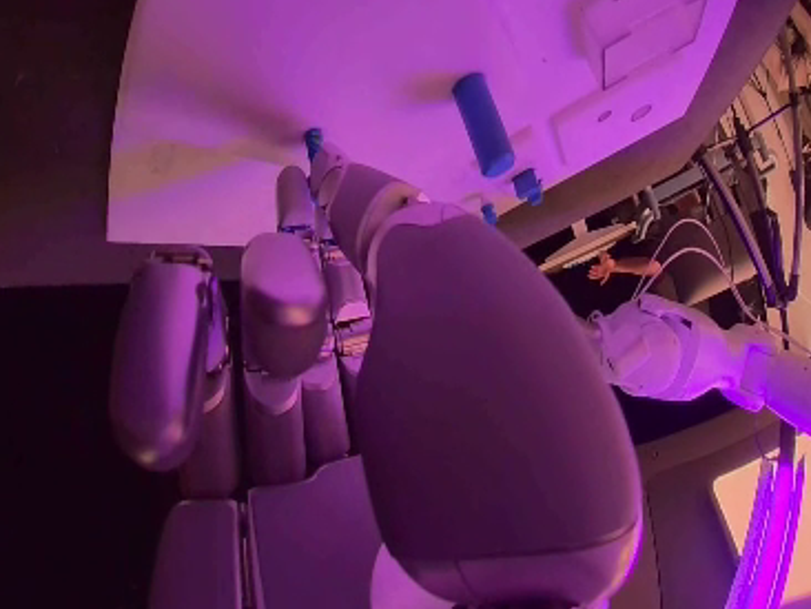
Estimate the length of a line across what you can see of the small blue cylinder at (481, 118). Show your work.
Physical span ≈ 4.2 cm
Opposite edges: (466, 75), (501, 173)
Apparent span = √((501 - 466)² + (173 - 75)²) = 104 px
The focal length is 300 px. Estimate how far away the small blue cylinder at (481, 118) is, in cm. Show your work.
Depth = focal length × physical span / apparent span = 300 × 4.2 / 104 = 12.1 cm
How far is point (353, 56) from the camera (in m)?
0.11
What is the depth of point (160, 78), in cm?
7.9
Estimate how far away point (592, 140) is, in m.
0.23
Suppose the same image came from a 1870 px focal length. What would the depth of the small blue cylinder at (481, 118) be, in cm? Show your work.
Depth = focal length × physical span / apparent span = 1870 × 4.2 / 104 = 75.5 cm
